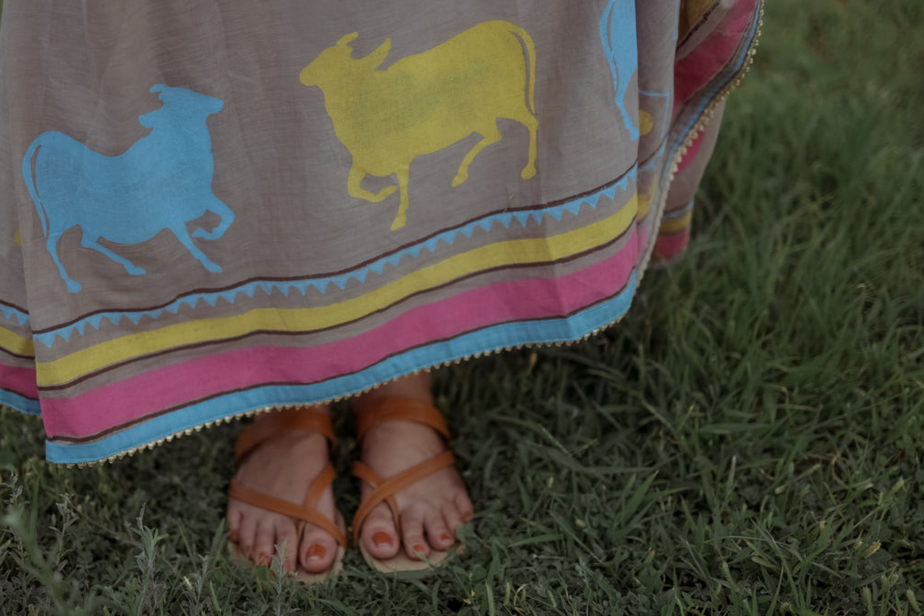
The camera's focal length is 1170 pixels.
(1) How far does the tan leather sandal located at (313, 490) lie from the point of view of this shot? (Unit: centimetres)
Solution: 93.5
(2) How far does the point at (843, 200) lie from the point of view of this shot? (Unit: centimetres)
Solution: 113.3
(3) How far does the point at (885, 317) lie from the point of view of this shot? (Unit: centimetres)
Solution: 101.2
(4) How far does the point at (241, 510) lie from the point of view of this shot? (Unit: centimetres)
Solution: 94.0
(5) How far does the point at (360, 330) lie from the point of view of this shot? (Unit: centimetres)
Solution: 83.9
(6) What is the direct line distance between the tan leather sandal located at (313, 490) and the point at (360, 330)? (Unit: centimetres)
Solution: 16.6
